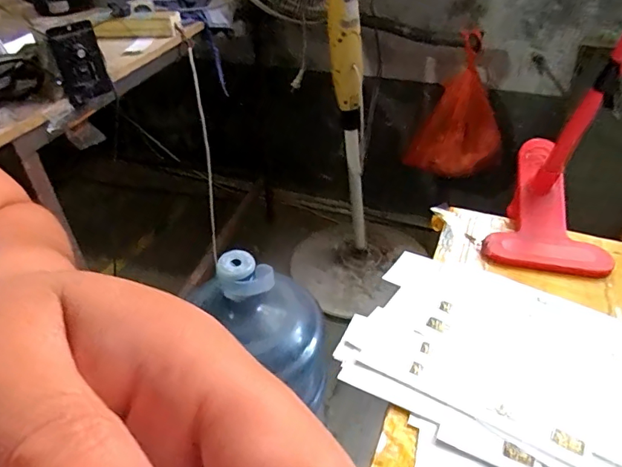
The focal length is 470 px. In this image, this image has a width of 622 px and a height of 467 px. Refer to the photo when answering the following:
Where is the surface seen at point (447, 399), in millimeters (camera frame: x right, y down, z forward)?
(64, 78, 227)

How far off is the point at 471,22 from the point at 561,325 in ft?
3.486

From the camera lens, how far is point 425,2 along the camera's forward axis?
1150 mm

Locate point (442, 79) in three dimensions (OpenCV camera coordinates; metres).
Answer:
(0.364, -0.428, 1.291)

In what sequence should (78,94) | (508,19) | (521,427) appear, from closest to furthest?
(521,427)
(78,94)
(508,19)

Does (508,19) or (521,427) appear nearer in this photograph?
(521,427)

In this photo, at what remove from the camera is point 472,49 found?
3.491 ft

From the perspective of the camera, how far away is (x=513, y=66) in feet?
3.795

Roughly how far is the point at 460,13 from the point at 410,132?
316 mm

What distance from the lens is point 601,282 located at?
293 millimetres

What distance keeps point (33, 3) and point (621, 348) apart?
1.172 metres

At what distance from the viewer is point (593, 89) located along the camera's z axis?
0.824 feet

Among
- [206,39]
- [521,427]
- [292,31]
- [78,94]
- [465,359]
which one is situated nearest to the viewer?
[521,427]

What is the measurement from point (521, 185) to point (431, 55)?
3.128ft

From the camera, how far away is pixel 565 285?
0.293 metres

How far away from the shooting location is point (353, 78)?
1014 millimetres

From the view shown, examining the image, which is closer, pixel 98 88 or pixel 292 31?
pixel 98 88

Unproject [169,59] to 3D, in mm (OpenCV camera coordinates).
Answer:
(-254, -312, 810)

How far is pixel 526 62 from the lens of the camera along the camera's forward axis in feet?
3.731

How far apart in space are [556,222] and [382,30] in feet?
3.290

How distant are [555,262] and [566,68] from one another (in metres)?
1.009

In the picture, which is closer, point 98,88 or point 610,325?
point 610,325

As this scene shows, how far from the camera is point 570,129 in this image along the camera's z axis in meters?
0.281
